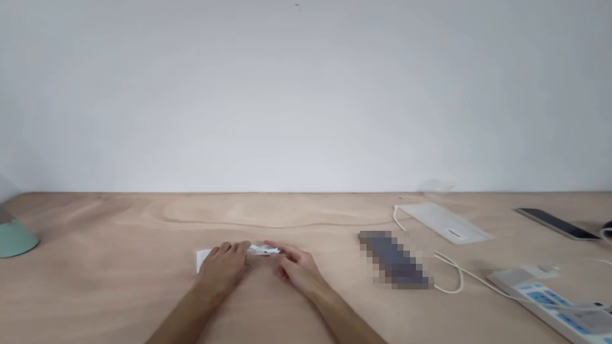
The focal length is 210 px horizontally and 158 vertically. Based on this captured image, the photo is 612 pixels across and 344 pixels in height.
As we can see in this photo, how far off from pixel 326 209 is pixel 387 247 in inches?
8.29

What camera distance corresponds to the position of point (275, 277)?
0.365 meters

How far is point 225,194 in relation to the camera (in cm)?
64.0

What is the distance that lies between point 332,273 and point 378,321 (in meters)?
0.111

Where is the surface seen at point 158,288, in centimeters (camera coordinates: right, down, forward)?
(-24.9, 26.3, 28.2)

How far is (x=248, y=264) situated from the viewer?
37.5 centimetres

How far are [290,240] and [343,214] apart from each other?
21.9cm

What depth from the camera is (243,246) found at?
1.159 ft

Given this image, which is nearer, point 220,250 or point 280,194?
point 220,250

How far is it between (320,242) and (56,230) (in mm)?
629

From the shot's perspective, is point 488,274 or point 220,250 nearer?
point 220,250

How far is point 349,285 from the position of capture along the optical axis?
389mm

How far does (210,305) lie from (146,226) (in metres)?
0.313

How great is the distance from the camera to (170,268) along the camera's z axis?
325 mm

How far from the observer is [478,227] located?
701 mm

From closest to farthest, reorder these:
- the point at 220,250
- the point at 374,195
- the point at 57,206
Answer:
1. the point at 220,250
2. the point at 57,206
3. the point at 374,195

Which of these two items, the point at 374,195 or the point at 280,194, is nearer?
the point at 280,194

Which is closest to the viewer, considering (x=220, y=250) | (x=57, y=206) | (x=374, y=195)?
(x=220, y=250)

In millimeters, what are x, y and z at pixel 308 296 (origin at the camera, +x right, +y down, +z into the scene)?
(5, 265, 314)

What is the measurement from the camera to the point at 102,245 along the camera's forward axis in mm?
342

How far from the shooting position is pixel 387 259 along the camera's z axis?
1.495ft

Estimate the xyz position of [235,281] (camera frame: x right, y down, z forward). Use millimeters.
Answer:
(-119, 248, 313)

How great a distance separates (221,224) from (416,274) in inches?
17.56
